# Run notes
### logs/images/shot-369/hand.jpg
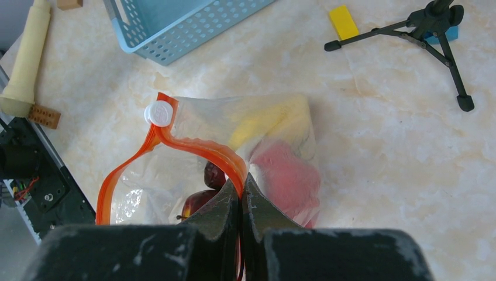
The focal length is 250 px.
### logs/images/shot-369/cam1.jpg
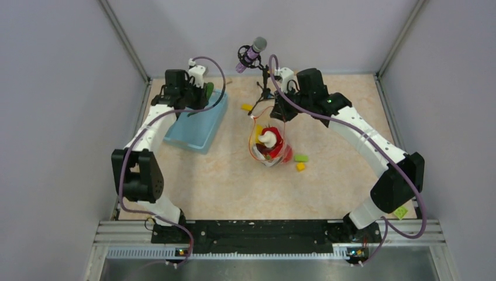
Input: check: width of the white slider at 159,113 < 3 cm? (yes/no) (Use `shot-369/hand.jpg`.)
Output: yes
